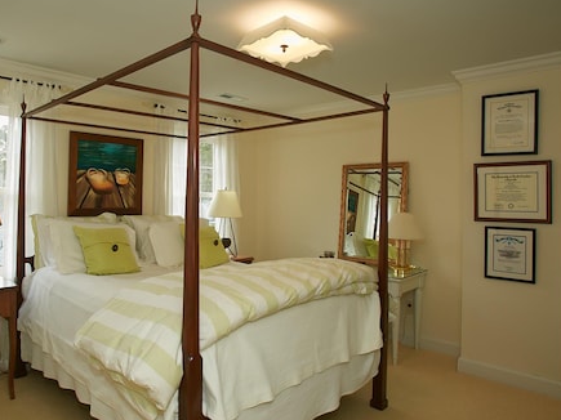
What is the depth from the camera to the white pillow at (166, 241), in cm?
354.3
